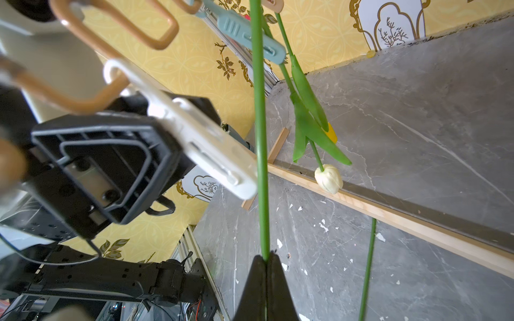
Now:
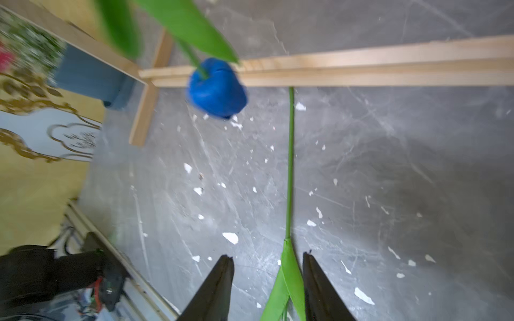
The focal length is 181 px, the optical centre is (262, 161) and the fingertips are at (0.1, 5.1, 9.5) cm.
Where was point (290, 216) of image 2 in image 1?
out of view
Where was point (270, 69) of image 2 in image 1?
[359, 207]
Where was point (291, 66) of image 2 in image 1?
[376, 213]
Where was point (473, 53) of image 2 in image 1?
out of view
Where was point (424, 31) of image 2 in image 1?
[506, 221]
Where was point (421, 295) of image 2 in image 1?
out of view
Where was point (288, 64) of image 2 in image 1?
[374, 211]
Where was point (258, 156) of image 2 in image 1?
[338, 262]
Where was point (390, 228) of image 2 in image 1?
out of view
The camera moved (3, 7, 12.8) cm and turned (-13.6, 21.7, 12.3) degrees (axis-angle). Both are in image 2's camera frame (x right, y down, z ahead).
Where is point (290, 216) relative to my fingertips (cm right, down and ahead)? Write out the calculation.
In image 1: out of view, so can't triangulate
Depth by eye ~ 20.8 cm
Right of the camera ~ 3.2 cm
Down from the camera ~ 5.9 cm
From the fingertips = (right, down, depth) - fingertips = (3.2, 5.9, 20.8) - (0.1, 5.1, 9.5) = (3.1, 0.8, 11.3) cm
If I closed now, would that point be between the fingertips? no
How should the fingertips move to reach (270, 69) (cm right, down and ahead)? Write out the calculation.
In image 1: (359, 207)
Lens distortion: small, but non-square pixels can throw off triangulation
Depth by eye ~ 20.7 cm
Right of the camera ~ 0.9 cm
Down from the camera ~ -9.9 cm
From the fingertips = (right, down, depth) - fingertips = (0.9, -9.9, 20.7) - (0.1, 5.1, 9.5) = (0.8, -15.0, 11.2) cm
If I closed now, would that point be between the fingertips? no
